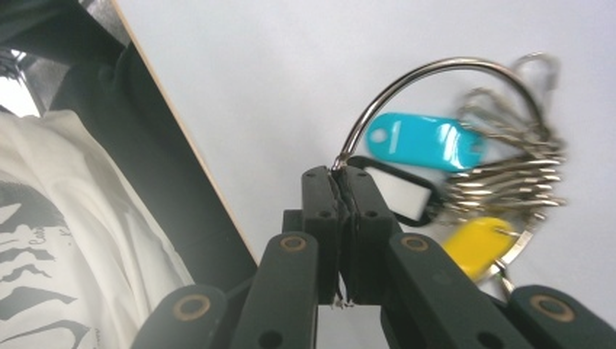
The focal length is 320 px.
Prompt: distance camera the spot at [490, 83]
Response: 12.9 centimetres

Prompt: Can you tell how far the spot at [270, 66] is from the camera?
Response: 15.7 centimetres

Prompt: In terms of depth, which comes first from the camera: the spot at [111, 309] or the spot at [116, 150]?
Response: the spot at [111, 309]

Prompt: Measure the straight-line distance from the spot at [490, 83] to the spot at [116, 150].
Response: 28.1 centimetres

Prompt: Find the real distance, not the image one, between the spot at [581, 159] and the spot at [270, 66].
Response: 13.8 centimetres

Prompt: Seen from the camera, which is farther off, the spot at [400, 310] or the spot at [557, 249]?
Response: the spot at [557, 249]

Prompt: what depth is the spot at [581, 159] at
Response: 12.1 centimetres

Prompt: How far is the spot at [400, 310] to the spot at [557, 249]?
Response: 9.6 centimetres

